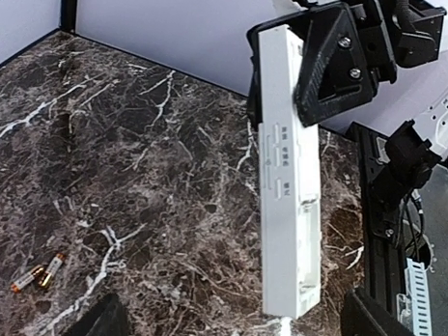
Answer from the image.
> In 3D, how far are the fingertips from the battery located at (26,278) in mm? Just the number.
305
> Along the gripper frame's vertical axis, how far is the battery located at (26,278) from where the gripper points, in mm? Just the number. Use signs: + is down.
167
